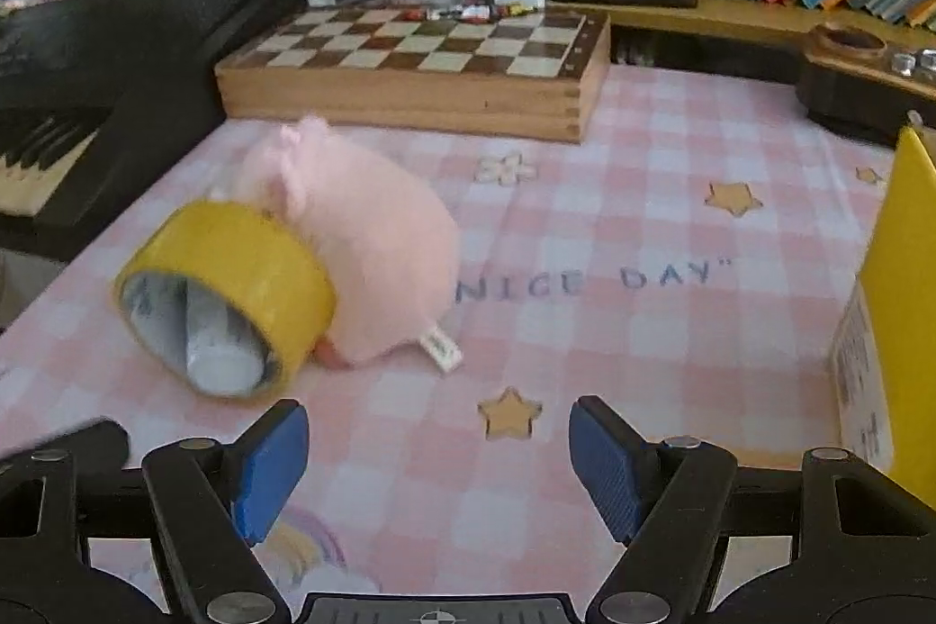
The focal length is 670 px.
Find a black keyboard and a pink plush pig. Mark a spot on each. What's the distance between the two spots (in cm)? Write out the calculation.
Black keyboard: pixel (21, 130), depth ≈ 54.0 cm
Pink plush pig: pixel (385, 239), depth ≈ 27.0 cm
Difference across the image ≈ 39.2 cm
Depth difference = 54.0 - 27.0 = 27.0 cm
Straight-line distance = √(difference across the image² + depth difference²) = √(39.2² + 27.0²) = 47.6 cm
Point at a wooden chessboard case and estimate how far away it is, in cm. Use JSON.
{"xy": [395, 68], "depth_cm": 45.1}
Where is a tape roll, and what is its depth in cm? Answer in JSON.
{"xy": [225, 296], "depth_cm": 23.7}
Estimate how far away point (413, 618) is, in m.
0.054
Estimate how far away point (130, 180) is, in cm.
45.2
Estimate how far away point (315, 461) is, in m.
0.260
